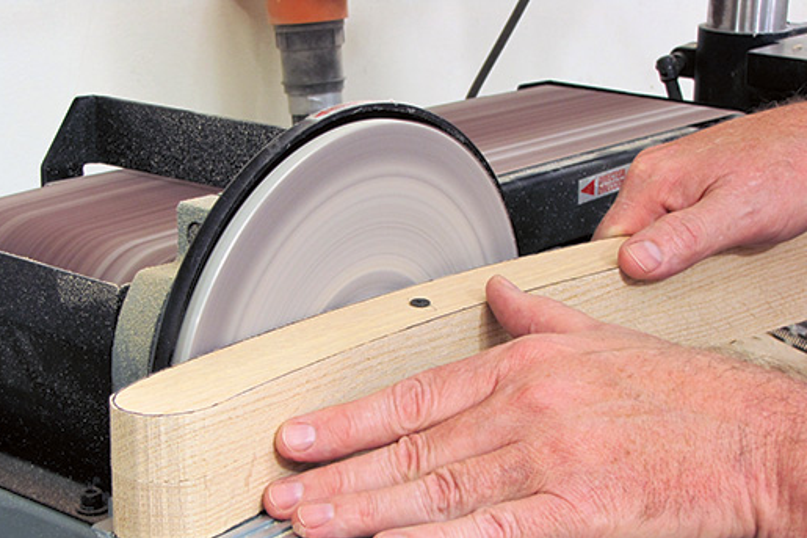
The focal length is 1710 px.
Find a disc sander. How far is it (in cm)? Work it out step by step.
Position in the image: (334, 226)
Edge pixels: (168, 305), (481, 157)
Apparent size = √((481 − 168)² + (305 − 157)²) = 346 px
Real size ≈ 19.0 cm
Depth = focal length × real size ÷ apparent size = 1710 × 19.0 ÷ 346 = 93.9 cm
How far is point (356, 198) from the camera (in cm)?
94.6
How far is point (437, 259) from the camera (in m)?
1.014
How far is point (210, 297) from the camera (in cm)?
88.6
